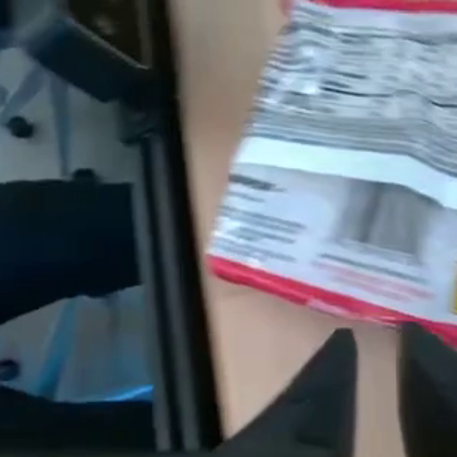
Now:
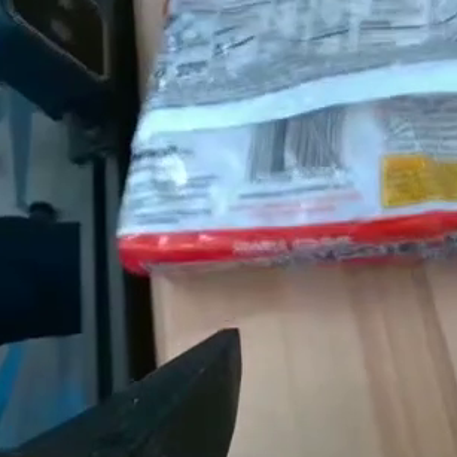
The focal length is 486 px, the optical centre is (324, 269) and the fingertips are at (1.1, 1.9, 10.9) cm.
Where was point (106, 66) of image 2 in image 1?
[146, 55]
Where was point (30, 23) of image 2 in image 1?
[79, 22]
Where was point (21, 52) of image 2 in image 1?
[74, 48]
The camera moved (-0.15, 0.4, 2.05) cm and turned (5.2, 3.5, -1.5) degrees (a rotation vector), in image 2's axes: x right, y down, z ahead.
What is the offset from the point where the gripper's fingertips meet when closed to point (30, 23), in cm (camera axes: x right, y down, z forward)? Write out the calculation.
Match in image 1: (79, 22)
Lens distortion: small
With the camera's turn undone = (79, 22) rotated by (-5.2, -3.5, 1.5) degrees = (58, 62)
Disparity in y = 62 - 23 = 39 px
Pixels from centre = 62 - 269 = -207 px
Depth = (focal length * move down - pixels from centre * move ahead) / disparity = (486 * 0.4 - (-207) * 2.05) / 39 = (194.4 - (-424.35)) / 39 = 618.75 / 39 = 15.9 cm
Right of the camera: about -9.8 cm
Down from the camera: about -8.2 cm
Offset = (right, down, depth) - fingertips = (-9.8, -8.2, 15.9) - (1.1, 1.9, 10.9) = (-10.9, -10.1, 5.0) cm
Would the fingertips close on that exact spot? no
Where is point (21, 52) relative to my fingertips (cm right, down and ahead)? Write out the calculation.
Match in image 1: (74, 48)
Lens distortion: small
With the camera's turn undone = (74, 48) rotated by (-5.2, -3.5, 1.5) degrees = (51, 86)
Disparity in y = 86 - 52 = 34 px
Pixels from centre = 86 - 269 = -183 px
Depth = (focal length * move down - pixels from centre * move ahead) / disparity = (486 * 0.4 - (-183) * 2.05) / 34 = (194.4 - (-375.15)) / 34 = 569.55 / 34 = 16.8 cm
Right of the camera: about -10.7 cm
Down from the camera: about -7.5 cm
Offset = (right, down, depth) - fingertips = (-10.7, -7.5, 16.8) - (1.1, 1.9, 10.9) = (-11.8, -9.4, 5.9) cm
Would the fingertips close on that exact spot? no
